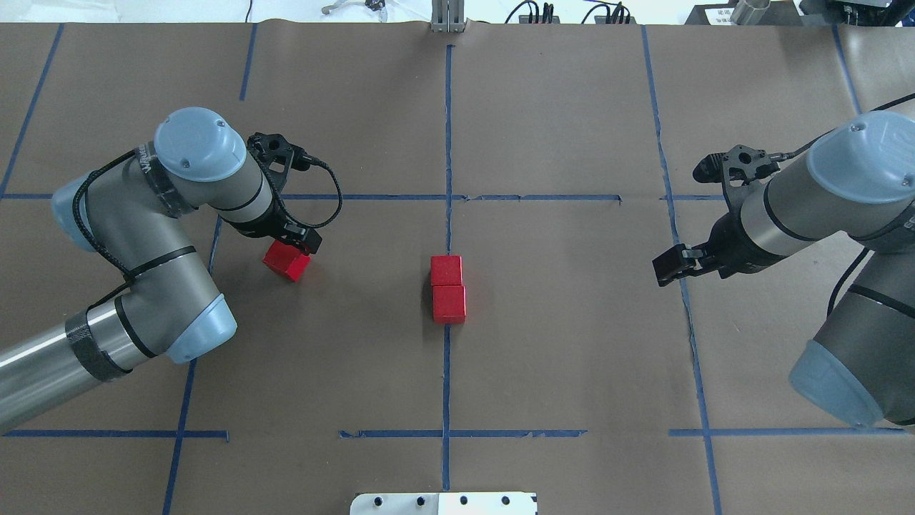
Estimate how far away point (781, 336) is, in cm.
81.3
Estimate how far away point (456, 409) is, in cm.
76.8
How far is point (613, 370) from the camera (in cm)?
79.1
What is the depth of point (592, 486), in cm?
73.1
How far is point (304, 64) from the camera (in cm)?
99.7
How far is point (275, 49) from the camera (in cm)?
100.2
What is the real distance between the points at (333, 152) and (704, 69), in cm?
75.0
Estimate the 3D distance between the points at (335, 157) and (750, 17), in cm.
92.9
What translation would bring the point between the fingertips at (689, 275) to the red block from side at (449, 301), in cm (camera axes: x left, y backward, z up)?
33.4, -8.8, -4.3
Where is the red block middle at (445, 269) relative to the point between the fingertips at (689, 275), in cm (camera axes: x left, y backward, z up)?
34.0, -10.3, 0.6
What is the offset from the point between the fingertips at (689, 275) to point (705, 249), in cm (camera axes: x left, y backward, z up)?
2.8, 10.2, 3.5
